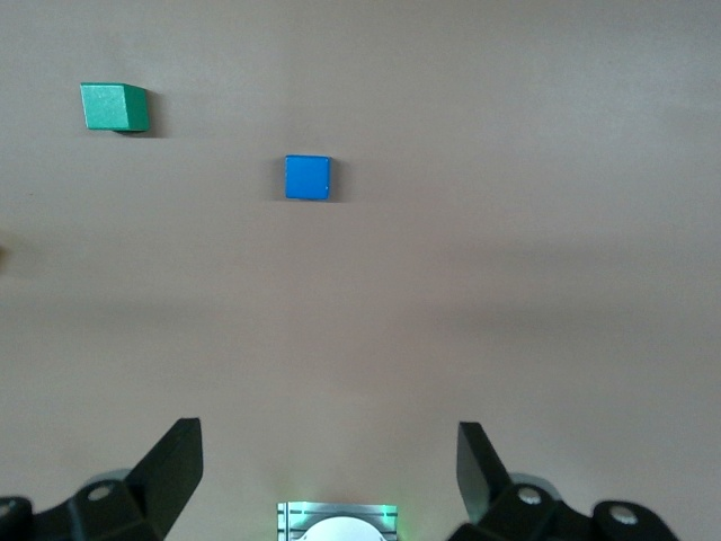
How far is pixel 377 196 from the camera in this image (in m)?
0.565

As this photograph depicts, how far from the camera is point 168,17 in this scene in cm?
50.3

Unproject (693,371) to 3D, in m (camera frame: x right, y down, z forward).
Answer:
(0.491, 0.148, 0.642)

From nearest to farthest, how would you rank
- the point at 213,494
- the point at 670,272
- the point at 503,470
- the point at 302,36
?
the point at 503,470 → the point at 302,36 → the point at 670,272 → the point at 213,494

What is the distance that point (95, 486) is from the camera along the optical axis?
10.6cm

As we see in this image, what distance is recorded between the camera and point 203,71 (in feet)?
1.707

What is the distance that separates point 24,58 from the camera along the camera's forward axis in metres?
0.514

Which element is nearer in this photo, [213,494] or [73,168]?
[73,168]

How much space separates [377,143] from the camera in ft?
1.792

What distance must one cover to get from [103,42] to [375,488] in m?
0.726

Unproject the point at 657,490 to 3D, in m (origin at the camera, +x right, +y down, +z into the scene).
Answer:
(0.479, 0.356, 0.704)

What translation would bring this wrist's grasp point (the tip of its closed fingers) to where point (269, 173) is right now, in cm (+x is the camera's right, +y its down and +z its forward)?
(-10.8, -18.6, 39.2)

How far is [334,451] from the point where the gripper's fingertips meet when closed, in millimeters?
559

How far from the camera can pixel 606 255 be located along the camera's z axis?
1.937ft

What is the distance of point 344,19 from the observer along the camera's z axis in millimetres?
506

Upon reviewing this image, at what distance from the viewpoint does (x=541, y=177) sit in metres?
0.560

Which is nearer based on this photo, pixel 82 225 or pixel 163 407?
pixel 82 225

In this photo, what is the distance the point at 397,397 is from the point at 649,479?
0.441 metres

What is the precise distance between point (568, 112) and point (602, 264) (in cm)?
20.9

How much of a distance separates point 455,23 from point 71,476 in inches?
33.87

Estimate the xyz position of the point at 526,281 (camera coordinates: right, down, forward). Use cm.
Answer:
(22.5, 1.2, 60.0)

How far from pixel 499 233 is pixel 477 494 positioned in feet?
1.621

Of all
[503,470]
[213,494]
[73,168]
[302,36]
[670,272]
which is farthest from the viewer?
[213,494]

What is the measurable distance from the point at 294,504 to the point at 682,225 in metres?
0.709

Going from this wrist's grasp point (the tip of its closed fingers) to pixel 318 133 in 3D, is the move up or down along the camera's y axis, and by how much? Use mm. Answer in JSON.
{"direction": "up", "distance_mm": 232}

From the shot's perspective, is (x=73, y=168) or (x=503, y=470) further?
(x=73, y=168)

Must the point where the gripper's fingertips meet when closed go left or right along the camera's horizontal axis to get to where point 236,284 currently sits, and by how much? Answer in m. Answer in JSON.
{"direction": "left", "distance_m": 0.164}
